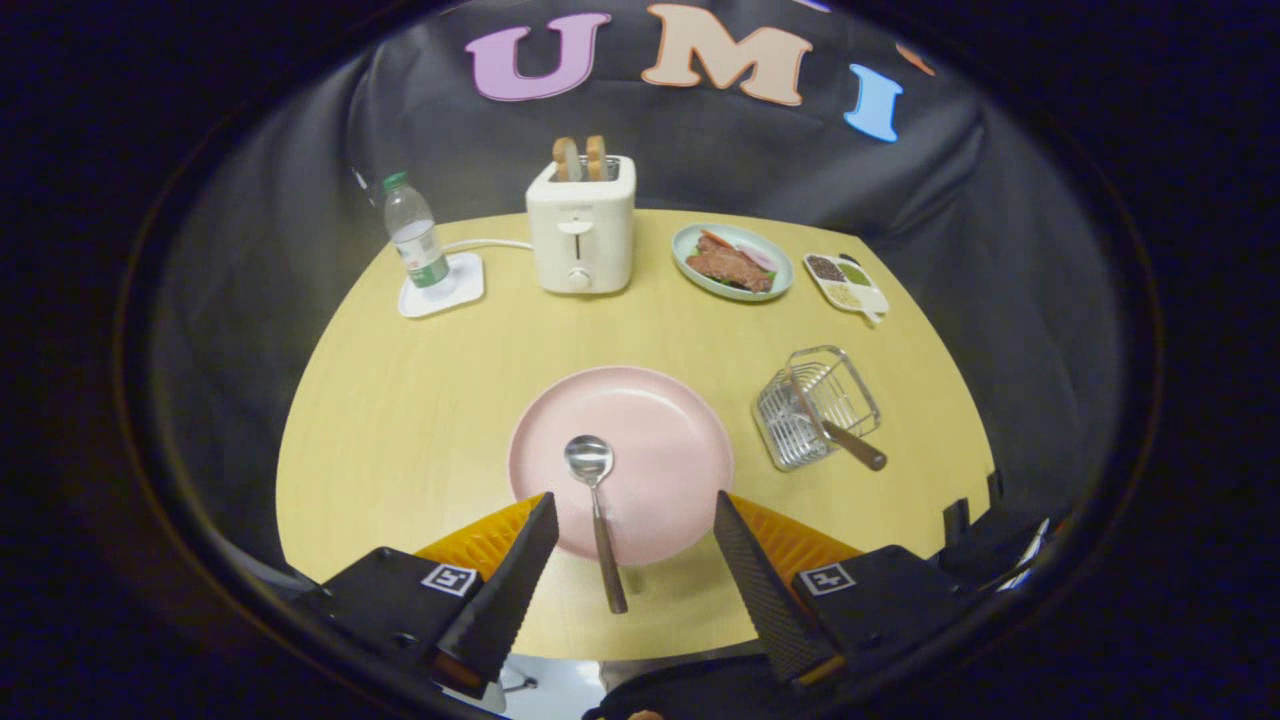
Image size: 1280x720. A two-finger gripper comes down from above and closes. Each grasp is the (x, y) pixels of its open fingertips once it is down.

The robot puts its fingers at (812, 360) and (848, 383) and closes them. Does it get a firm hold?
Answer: No

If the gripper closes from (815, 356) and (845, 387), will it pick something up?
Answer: No

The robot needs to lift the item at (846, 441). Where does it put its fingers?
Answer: [[787, 405], [849, 380]]

